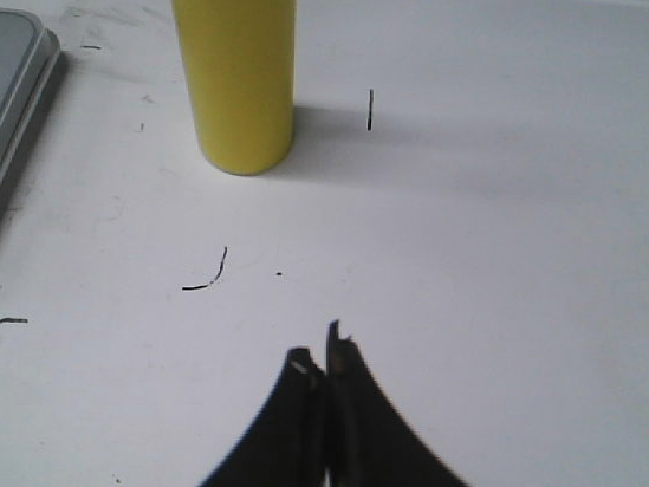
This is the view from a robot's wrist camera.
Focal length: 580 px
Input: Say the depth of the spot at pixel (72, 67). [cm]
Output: 41.2 cm
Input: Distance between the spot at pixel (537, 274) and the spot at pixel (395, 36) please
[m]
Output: 0.218 m
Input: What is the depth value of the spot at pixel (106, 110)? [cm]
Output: 39.6 cm
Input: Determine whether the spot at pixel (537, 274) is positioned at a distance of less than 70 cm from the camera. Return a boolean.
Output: True
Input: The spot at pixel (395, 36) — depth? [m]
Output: 0.455 m
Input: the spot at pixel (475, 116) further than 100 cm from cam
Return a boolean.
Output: False
